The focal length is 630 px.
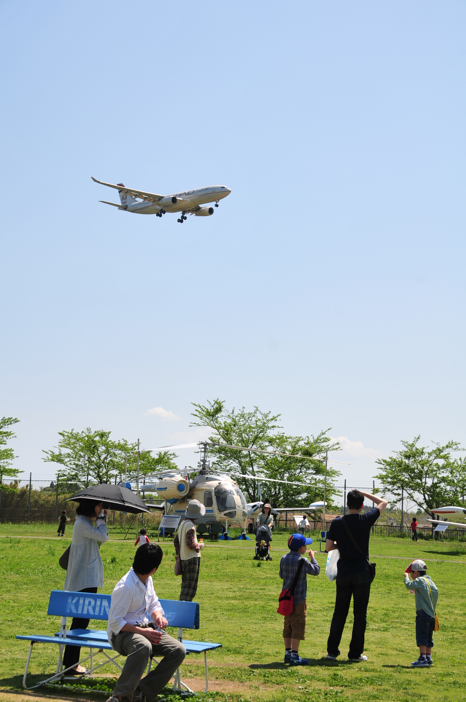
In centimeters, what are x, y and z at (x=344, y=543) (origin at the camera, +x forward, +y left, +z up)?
(700, -124, -213)

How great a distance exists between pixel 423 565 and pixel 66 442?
126 feet

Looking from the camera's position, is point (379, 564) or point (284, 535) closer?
point (379, 564)

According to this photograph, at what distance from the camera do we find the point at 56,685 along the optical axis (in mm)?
5723

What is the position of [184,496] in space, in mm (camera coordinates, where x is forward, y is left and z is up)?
(27391, 2095, -6300)

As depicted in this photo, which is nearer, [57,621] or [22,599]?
[57,621]

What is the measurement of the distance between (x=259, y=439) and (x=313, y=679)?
127ft

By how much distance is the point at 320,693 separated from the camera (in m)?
5.50

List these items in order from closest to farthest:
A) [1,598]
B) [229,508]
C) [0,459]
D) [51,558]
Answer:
[1,598] → [51,558] → [229,508] → [0,459]

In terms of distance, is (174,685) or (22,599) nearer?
(174,685)

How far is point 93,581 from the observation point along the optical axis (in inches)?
251

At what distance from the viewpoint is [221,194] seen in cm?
2995

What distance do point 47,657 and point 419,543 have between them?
23524 millimetres

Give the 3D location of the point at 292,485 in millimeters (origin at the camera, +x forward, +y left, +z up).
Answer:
(41281, -3864, -8810)

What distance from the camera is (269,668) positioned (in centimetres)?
646

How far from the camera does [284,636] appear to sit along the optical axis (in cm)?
684

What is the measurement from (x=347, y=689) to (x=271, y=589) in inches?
270

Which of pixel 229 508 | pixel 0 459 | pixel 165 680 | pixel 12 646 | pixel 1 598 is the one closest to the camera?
pixel 165 680

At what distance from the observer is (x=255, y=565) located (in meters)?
16.1

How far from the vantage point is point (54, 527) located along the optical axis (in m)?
31.9

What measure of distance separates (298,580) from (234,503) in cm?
2119

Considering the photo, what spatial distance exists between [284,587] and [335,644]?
2.82 ft

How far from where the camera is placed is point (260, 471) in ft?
141
